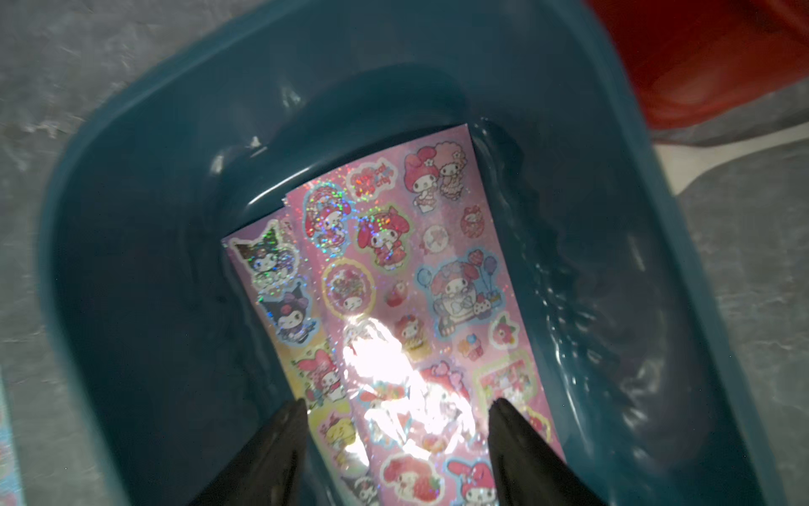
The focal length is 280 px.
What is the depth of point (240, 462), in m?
0.07
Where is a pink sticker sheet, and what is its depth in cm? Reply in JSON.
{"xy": [392, 220], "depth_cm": 12.5}
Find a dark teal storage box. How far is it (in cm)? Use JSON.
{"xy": [335, 79], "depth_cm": 9.4}
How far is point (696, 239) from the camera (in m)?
0.12
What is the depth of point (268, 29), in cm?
7.3
